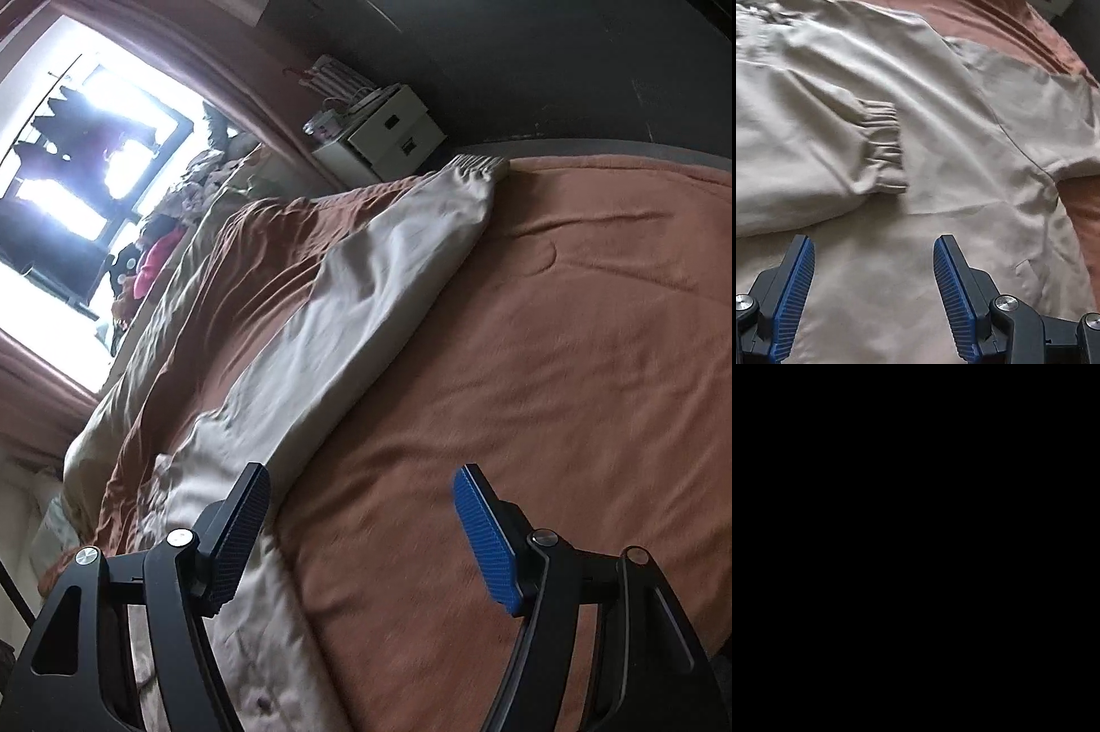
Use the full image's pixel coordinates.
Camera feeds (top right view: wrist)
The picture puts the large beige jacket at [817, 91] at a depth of 31.5 centimeters.
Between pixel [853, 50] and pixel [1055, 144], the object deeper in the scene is pixel [1055, 144].
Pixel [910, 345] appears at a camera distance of 23.7 centimeters.
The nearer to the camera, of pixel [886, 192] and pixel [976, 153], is pixel [886, 192].
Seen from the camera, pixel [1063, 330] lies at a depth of 7.7 centimeters.
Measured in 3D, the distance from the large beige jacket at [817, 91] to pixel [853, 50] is 10.8 centimeters.
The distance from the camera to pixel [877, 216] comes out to 28.5 centimeters.
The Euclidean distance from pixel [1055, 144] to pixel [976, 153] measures 16.0 centimeters.
